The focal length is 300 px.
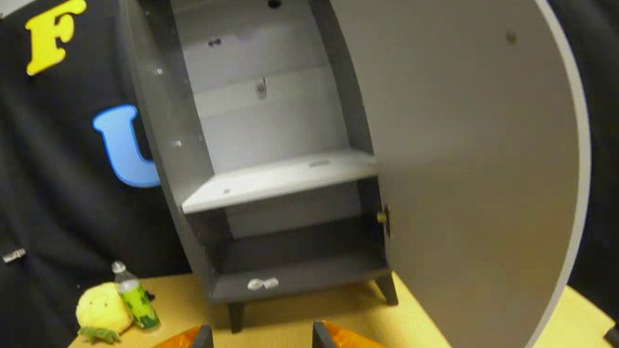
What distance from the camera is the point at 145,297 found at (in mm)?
561

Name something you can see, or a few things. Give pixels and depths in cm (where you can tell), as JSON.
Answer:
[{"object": "green bottle", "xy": [136, 296], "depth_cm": 54.1}, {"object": "cabinet door", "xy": [457, 123]}, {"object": "yellow plush toy", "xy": [103, 312], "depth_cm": 51.2}, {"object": "shoe cabinet", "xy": [271, 132], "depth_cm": 70.8}]

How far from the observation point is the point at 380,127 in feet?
1.379

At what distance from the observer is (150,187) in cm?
81.2

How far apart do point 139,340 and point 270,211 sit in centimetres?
49.7

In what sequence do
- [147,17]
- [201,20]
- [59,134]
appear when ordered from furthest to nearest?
[59,134], [201,20], [147,17]

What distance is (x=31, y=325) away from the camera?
23.15 inches

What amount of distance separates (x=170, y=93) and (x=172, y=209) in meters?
0.256

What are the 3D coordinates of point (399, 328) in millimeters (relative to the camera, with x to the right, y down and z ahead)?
(182, 322, 488)

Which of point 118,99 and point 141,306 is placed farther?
point 118,99

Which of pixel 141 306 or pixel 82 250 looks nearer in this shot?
pixel 141 306

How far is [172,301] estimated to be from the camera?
684 mm

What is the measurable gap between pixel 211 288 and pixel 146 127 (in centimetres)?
34.6

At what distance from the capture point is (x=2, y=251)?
0.575 meters

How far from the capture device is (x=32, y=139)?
0.678 metres

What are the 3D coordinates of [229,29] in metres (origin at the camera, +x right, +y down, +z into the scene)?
(-0.176, -0.408, 0.643)

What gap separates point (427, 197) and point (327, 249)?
0.353m

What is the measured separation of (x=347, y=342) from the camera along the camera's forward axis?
0.111 meters
